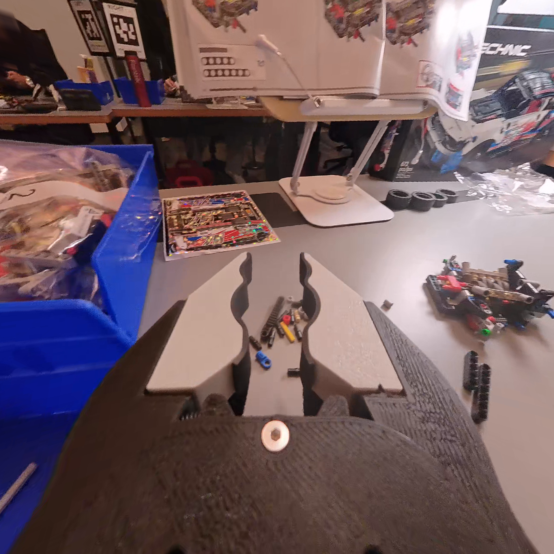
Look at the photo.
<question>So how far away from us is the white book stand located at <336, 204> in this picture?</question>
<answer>44.7 centimetres.</answer>
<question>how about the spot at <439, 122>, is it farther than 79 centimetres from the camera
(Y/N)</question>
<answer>N.</answer>
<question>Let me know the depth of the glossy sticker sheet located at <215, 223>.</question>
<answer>38.4 centimetres.</answer>
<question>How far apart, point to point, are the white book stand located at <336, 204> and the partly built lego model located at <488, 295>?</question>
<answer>28.2 centimetres.</answer>
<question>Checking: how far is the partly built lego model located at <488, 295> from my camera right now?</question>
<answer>23.8 centimetres.</answer>
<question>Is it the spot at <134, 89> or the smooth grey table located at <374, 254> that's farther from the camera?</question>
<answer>The spot at <134, 89>.</answer>
